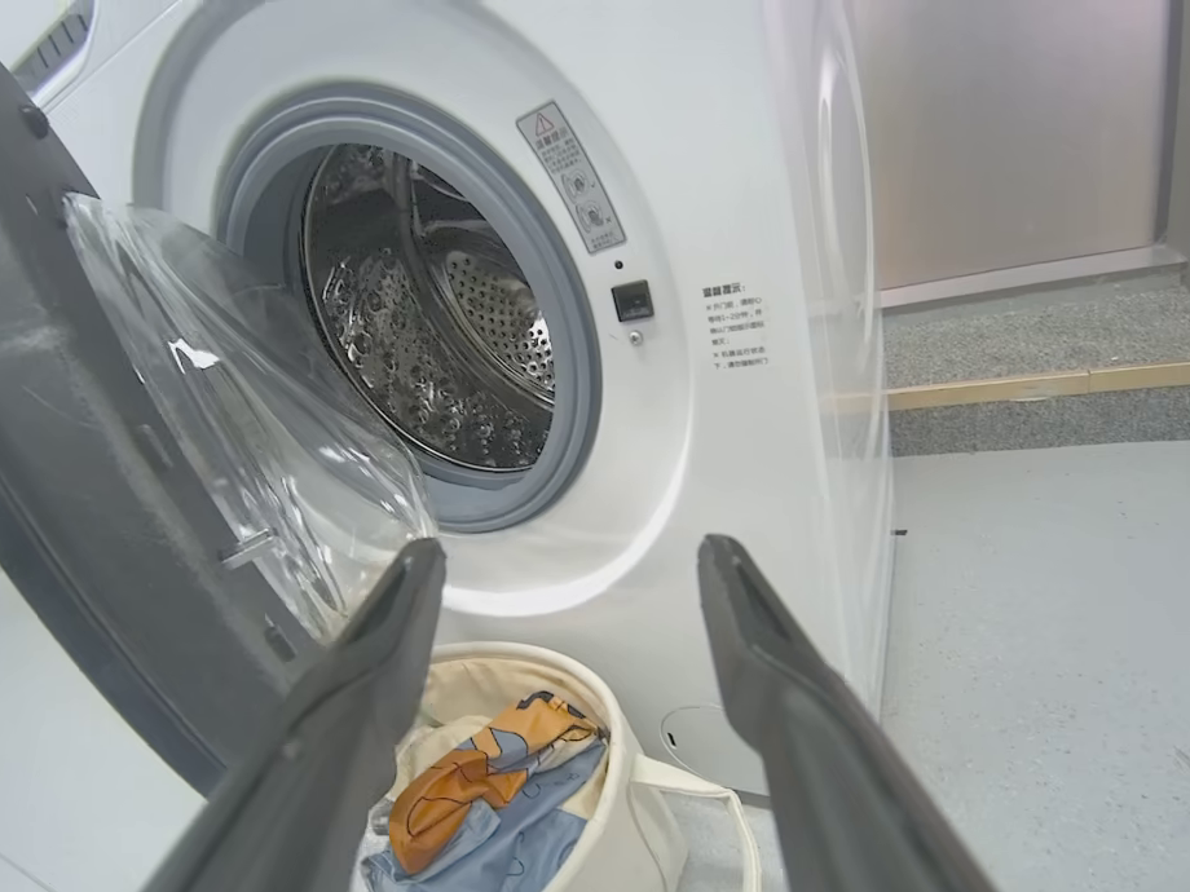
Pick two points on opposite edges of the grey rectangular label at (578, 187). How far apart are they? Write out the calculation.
Actual size ≈ 8.6 cm
Opposite edges: (535, 110), (612, 247)
Apparent size = sqrt((612 - 535)^2 + (247 - 110)^2) = 157 px
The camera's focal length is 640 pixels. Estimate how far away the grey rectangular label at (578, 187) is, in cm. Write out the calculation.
Depth = focal length * actual size / apparent size = 640 * 8.6 / 157 = 35.1 cm
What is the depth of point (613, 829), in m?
0.400
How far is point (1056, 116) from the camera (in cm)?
96.4
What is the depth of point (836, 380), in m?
0.394
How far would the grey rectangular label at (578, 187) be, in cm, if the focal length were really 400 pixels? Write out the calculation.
Depth = focal length * actual size / apparent size = 400 * 8.6 / 157 = 21.9 cm
